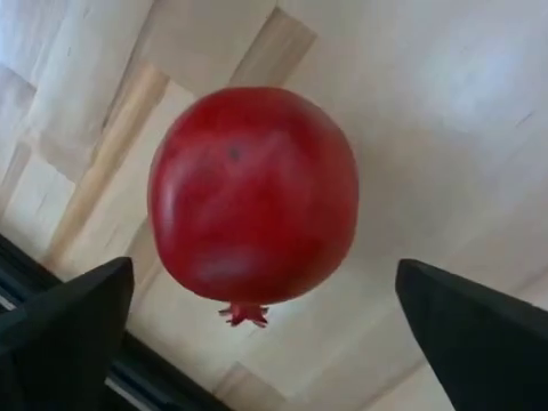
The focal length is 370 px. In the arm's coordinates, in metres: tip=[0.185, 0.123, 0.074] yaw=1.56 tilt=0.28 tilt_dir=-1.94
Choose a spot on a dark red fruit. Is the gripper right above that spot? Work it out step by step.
Dark red fruit: pixel (251, 200)
Spot straight below the gripper: (268, 272)
Gap right in the image ≈ -0.006 m
Gap up in the image ≈ 0.022 m
Image right, in the arm's axes = (cos(yaw), sin(yaw)) = (cos(1.56), sin(1.56)) = (0.011, 1.000)
Image up, in the arm's axes = (-sin(yaw), cos(yaw)) = (-1.000, 0.011)
Move = gap right × image right + gap up × image up = -0.006 × (0.011, 1.000) + 0.022 × (-1.000, 0.011) = (-0.022, -0.006) m
Target = tip + move = (0.185, 0.123) + (-0.022, -0.006) = (0.163, 0.117) m
Length of the move = √((-0.022)² + (-0.006)²) = 0.023 m
Lined up (within 0.02 m)? 0.023 ≥ 0.02, so no
